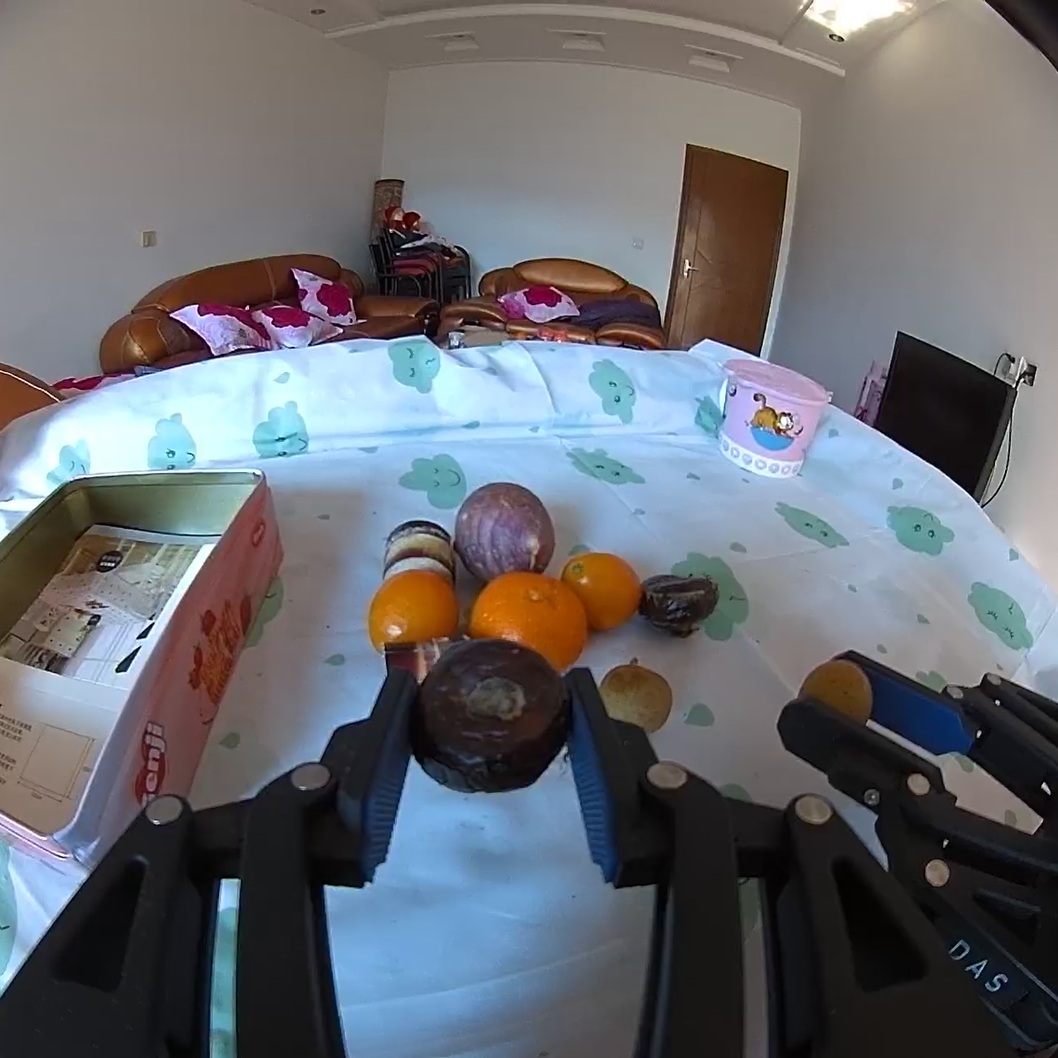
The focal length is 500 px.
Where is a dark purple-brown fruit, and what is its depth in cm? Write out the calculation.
Pixel: (492, 725)
Endpoints: (416, 711), (569, 721)
Span in pixels = sqrt((569 - 416)**2 + (721 - 711)**2) = 153 px
Actual span ~ 3.3 cm
Distance = focal length * actual span / span in pixels = 500 * 3.3 / 153 = 10.8 cm
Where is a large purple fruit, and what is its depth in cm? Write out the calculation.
Pixel: (504, 530)
Endpoints: (453, 538), (552, 522)
Span in pixels = sqrt((552 - 453)**2 + (538 - 522)**2) = 100 px
Actual span ~ 4.5 cm
Distance = focal length * actual span / span in pixels = 500 * 4.5 / 100 = 22.5 cm
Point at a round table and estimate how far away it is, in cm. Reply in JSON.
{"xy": [869, 570], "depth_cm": 27.7}
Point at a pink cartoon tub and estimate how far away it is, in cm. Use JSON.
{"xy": [767, 416], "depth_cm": 35.6}
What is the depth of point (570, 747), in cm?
10.4
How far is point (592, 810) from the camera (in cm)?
8.1
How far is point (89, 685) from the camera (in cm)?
16.1
